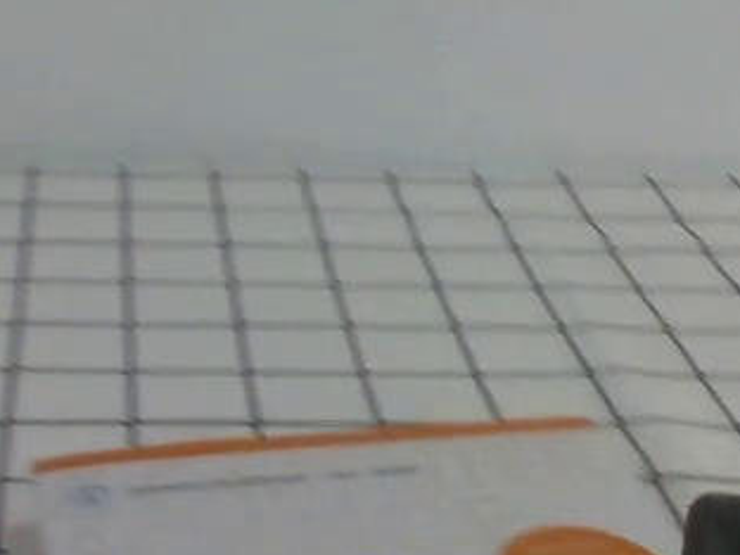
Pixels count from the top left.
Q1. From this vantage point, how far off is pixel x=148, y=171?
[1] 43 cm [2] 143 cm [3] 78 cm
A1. 3

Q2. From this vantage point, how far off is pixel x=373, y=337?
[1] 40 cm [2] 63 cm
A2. 2

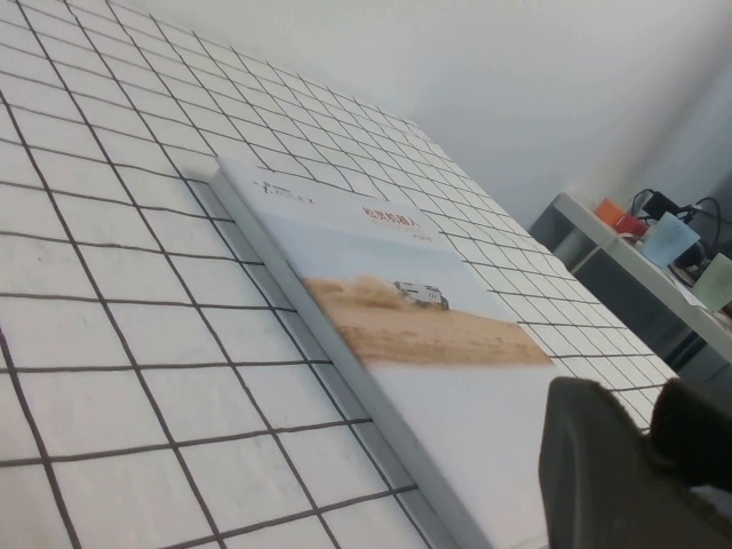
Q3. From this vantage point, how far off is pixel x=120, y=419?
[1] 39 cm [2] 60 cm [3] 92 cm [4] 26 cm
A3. 4

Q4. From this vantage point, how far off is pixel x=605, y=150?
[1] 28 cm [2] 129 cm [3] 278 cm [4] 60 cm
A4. 2

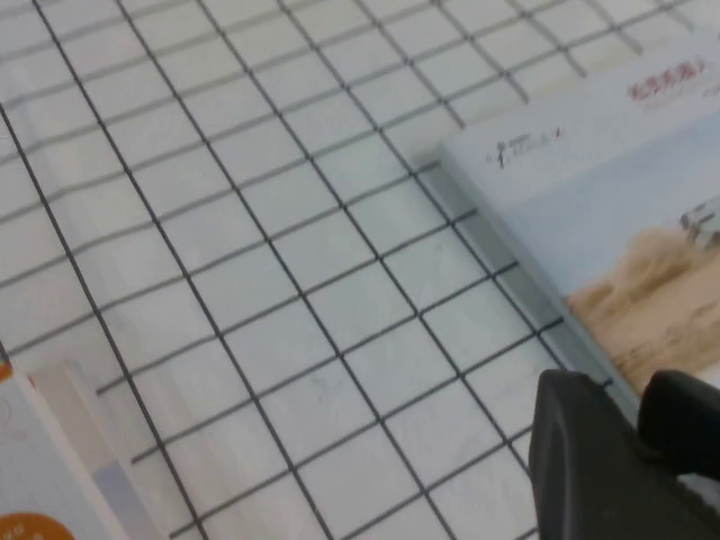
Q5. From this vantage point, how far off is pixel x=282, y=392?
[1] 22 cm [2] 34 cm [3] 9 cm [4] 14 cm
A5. 2

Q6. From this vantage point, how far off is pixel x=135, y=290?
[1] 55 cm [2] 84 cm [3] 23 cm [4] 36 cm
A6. 4

